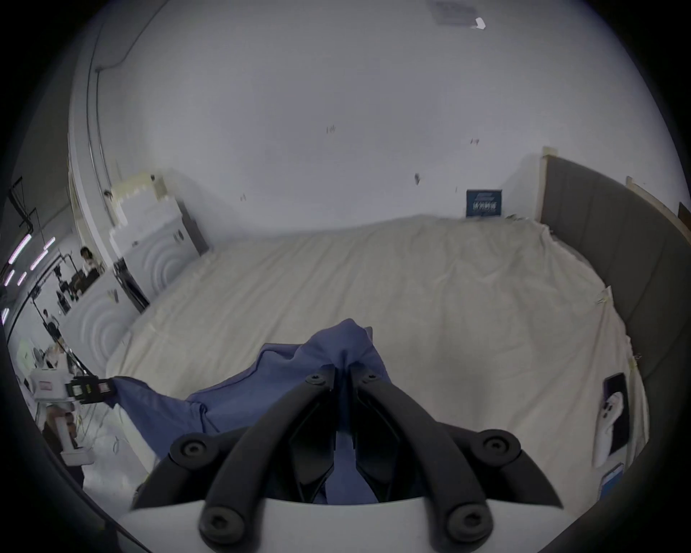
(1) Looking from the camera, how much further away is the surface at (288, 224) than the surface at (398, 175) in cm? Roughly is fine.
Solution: approx. 31 cm
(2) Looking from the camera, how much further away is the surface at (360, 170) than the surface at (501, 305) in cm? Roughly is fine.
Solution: approx. 47 cm
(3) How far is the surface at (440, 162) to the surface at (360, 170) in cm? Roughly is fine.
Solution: approx. 35 cm
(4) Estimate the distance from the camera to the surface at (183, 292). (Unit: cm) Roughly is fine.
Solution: approx. 82 cm
